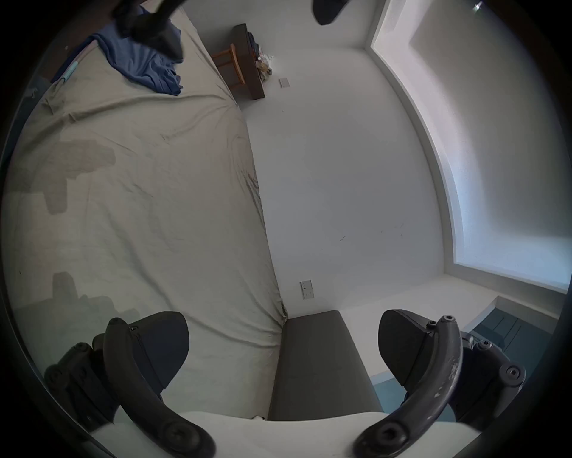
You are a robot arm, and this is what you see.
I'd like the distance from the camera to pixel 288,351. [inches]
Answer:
About 37.3in.
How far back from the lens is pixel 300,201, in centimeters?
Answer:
It's about 145.9cm away.
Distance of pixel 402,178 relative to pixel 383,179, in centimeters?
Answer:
I'd say 23.1cm.
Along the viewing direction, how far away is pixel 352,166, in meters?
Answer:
Close to 1.425m.
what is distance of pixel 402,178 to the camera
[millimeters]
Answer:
I'd say 1388mm.
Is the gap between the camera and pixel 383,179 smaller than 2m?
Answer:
yes
